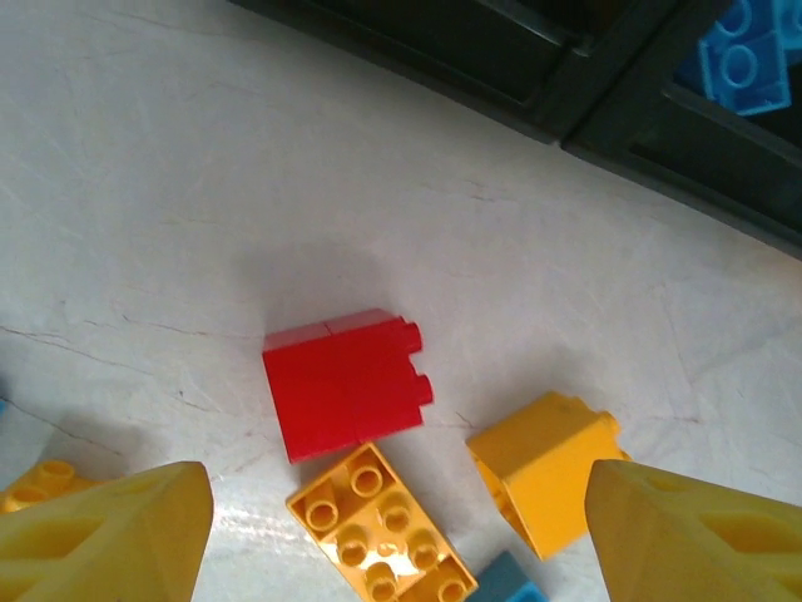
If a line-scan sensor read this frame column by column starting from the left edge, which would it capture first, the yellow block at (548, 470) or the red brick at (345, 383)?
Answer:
The red brick
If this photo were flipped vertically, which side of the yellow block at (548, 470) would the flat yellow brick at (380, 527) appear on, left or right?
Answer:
Left
